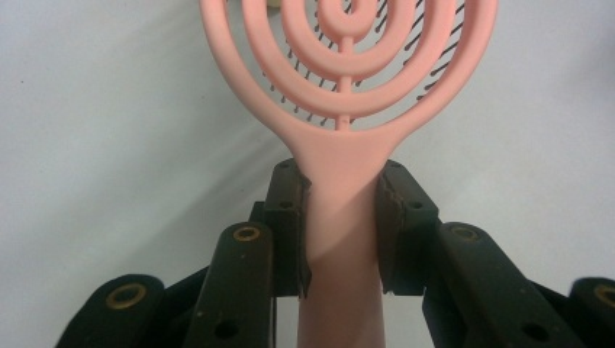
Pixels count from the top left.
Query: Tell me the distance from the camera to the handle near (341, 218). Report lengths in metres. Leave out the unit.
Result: 0.080
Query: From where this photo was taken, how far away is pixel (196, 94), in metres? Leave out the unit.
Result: 0.182
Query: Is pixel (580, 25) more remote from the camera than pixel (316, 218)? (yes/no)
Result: yes
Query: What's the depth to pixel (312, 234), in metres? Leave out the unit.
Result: 0.082
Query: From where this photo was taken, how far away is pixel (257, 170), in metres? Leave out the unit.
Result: 0.173
